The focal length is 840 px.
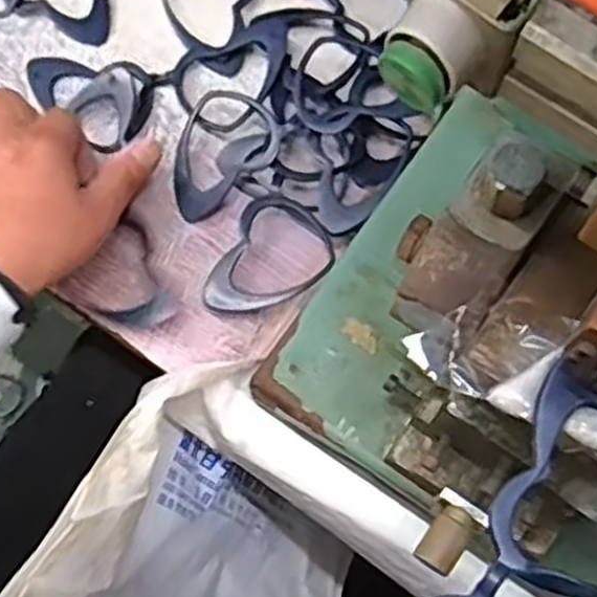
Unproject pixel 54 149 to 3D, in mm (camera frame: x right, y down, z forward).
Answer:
(-122, -74, 439)

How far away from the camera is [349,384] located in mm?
407

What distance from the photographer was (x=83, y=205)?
43.1 centimetres

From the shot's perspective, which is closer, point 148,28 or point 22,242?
point 22,242

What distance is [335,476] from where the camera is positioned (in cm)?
43.7

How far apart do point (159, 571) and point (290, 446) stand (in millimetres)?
156

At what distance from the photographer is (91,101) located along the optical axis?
0.500m

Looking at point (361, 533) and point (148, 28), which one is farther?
point (148, 28)

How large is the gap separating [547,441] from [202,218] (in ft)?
0.911

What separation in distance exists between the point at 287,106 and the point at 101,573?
275mm

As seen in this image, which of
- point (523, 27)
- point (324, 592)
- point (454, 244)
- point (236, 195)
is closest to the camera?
point (523, 27)

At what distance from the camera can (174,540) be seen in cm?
53.8

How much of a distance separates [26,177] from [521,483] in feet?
0.949

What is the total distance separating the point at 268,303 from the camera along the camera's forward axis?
45.5 centimetres

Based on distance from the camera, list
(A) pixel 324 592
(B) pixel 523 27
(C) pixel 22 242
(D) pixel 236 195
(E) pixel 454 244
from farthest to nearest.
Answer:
1. (A) pixel 324 592
2. (D) pixel 236 195
3. (C) pixel 22 242
4. (E) pixel 454 244
5. (B) pixel 523 27

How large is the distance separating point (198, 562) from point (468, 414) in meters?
0.312

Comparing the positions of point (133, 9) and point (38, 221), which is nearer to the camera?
point (38, 221)

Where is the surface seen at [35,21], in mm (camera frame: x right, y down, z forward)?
(-155, -162, 525)

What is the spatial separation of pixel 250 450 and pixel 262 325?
0.227ft

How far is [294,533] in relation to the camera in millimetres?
654

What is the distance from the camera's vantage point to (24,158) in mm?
429

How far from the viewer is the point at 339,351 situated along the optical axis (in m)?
0.410

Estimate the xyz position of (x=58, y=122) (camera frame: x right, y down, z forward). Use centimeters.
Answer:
(-12.7, -9.2, 46.5)
